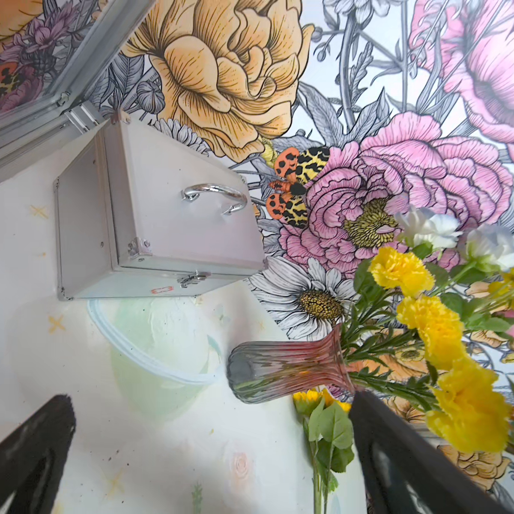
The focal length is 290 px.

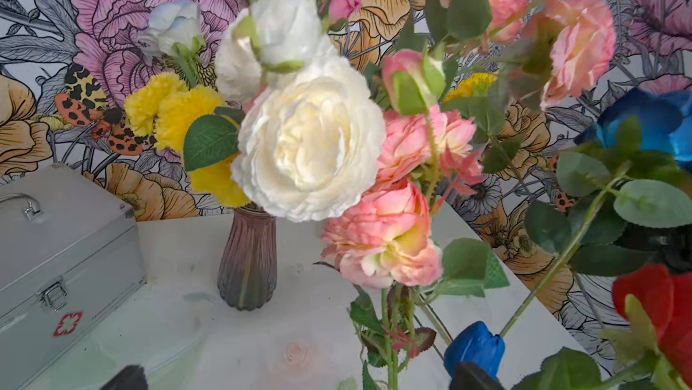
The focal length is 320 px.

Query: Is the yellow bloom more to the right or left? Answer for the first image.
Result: right
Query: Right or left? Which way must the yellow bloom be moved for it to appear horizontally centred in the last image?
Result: right
